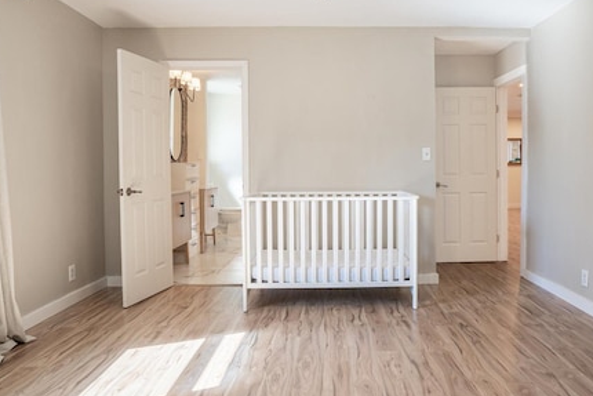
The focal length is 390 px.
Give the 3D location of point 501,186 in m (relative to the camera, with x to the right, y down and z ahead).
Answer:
(2.36, -0.13, 4.22)

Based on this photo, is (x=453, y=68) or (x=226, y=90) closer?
(x=453, y=68)

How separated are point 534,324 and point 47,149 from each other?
12.2ft

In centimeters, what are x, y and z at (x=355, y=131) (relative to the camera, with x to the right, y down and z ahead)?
(57, -63, 362)

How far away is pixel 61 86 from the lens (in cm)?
329

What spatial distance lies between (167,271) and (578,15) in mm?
4038

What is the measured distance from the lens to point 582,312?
2692 mm

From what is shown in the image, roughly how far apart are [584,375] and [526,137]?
2.35 metres

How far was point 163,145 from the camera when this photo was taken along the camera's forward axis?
3.72 m

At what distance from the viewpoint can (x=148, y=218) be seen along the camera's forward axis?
3517 mm

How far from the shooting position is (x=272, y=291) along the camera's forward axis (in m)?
3.55

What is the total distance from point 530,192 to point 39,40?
423cm

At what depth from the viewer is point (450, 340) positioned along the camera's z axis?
2380 mm

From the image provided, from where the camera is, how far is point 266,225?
3685mm

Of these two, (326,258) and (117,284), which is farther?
(117,284)

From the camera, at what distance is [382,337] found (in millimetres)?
2475

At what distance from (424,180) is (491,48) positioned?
176 centimetres

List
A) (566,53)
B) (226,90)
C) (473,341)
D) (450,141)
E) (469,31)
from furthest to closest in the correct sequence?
(226,90) → (450,141) → (469,31) → (566,53) → (473,341)

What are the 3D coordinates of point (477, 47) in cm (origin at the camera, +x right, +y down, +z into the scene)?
(195, -161, 394)

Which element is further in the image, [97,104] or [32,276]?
[97,104]

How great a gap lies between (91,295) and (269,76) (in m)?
2.47

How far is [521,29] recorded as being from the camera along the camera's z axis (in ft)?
11.3

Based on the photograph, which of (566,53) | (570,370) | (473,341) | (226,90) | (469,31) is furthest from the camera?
(226,90)
